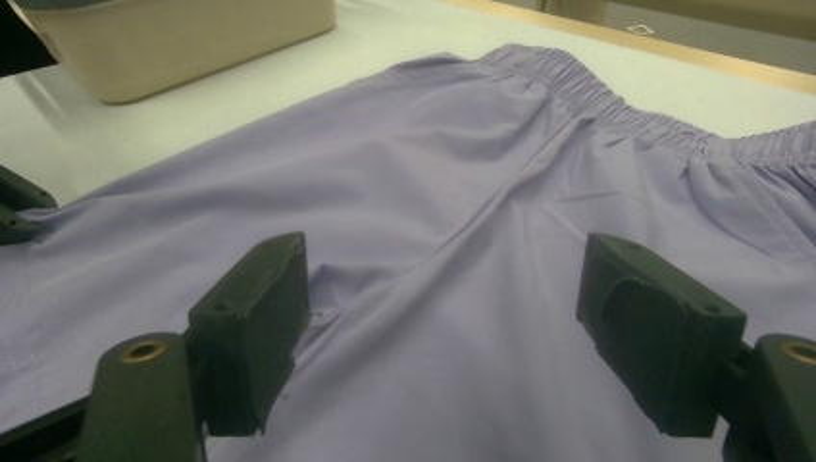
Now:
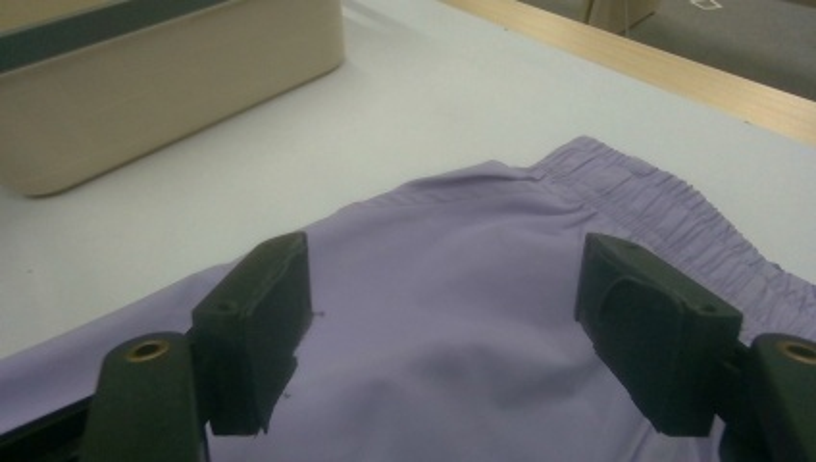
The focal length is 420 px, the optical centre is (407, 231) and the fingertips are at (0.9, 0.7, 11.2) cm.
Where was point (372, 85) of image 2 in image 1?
[359, 39]
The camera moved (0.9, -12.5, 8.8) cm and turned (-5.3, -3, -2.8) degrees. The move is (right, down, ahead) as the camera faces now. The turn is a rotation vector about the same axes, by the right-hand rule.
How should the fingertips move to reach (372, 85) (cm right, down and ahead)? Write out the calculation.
Match in image 1: (359, 39)
Lens distortion: small
Without the rotation = (359, 39) rotated by (5.3, 3, 2.8) degrees = (390, -11)
Disparity in y = -11 - 85 = -96 px
Pixels from centre = -11 - 231 = -242 px
Depth = (focal length × move down - pixels from centre × move ahead) / disparity = (420 × (-12.5) - (-242) × 8.8) / (-96) = (-5250 - (-2129.6)) / (-96) = -3120.4 / (-96) = 32.5 cm
Right of the camera = (x - centre x) × depth / focal length = (372 - 407) × 32.5 / 420 = -2.7 cm
Down from the camera = (y - centre y) × depth / focal length = (85 - 231) × 32.5 / 420 = -11.3 cm
Offset = (right, down, depth) - fingertips = (-2.7, -11.3, 32.5) - (0.9, 0.7, 11.2) = (-3.6, -12.0, 21.3) cm
Would closing now pinch that exact spot? no
